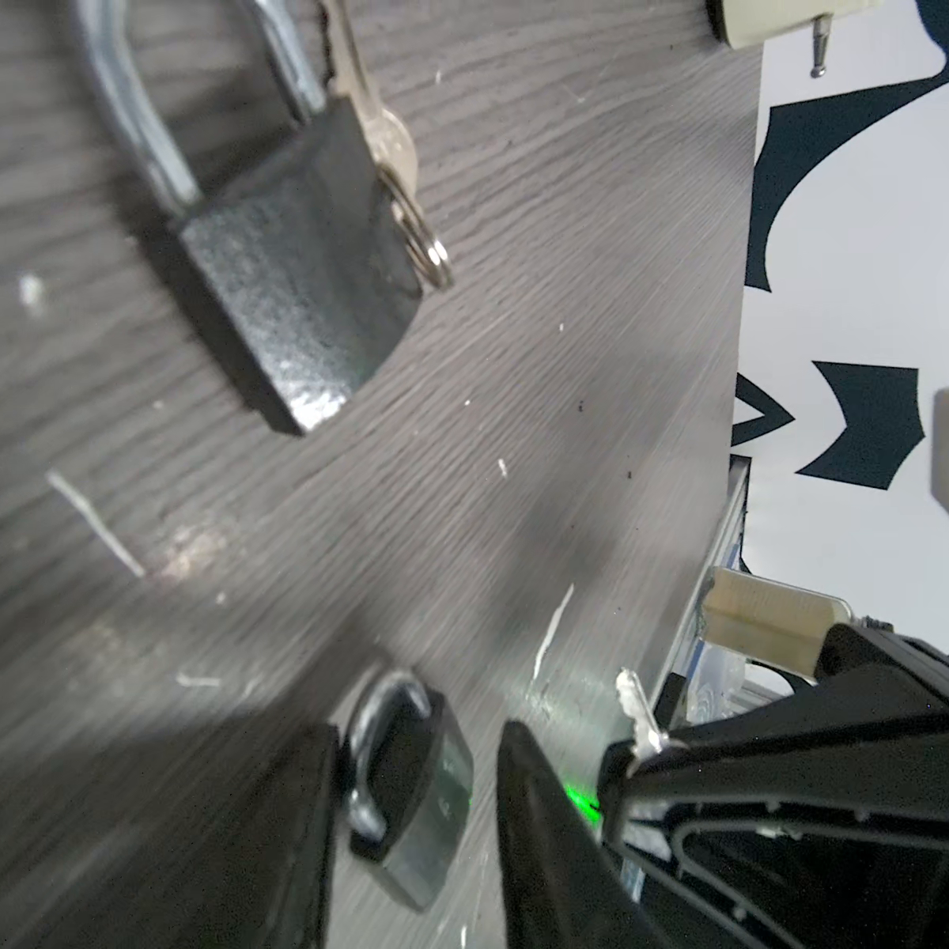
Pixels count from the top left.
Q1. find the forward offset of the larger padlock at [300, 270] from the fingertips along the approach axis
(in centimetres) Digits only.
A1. 0.6

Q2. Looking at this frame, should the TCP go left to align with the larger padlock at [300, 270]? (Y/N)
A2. Y

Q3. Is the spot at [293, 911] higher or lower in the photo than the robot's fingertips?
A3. lower

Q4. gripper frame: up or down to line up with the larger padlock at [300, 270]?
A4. up

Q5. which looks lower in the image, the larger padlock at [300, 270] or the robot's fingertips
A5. the robot's fingertips

